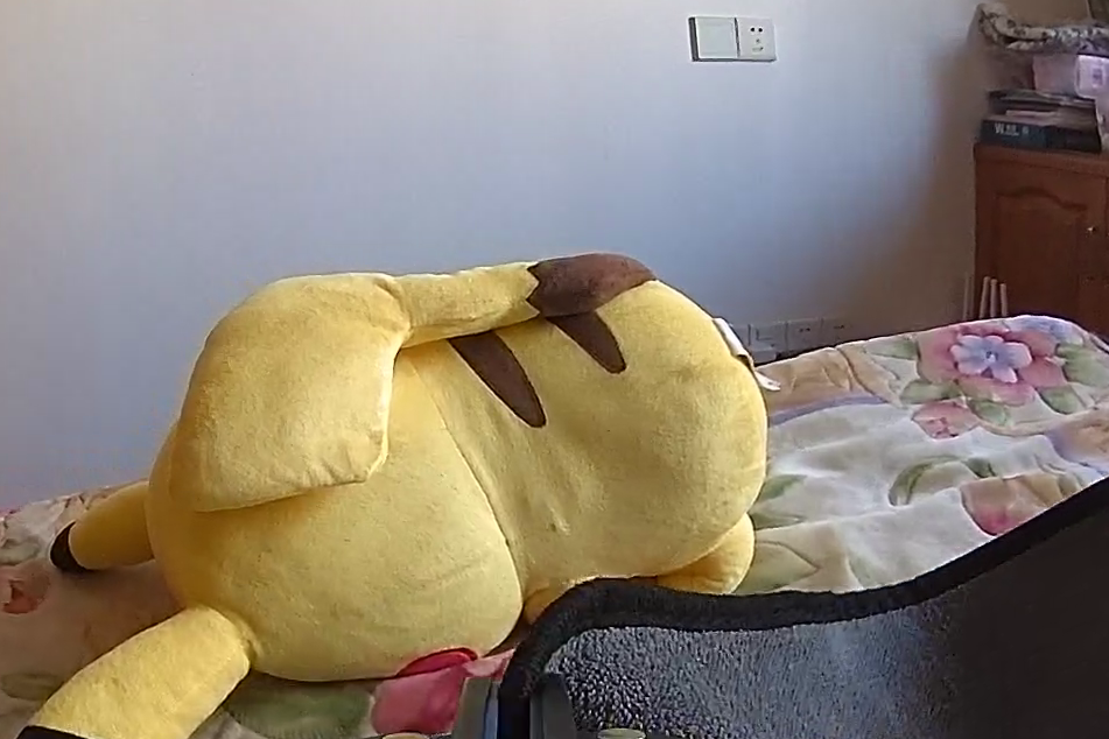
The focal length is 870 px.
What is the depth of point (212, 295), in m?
1.35
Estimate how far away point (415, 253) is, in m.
1.41
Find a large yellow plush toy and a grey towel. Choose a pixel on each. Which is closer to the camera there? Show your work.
Large yellow plush toy: at (385, 470), depth ≈ 44.8 cm
Grey towel: at (1052, 680), depth ≈ 20.7 cm
Comparison: 20.7 < 44.8
Closer: grey towel
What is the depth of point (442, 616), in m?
0.46
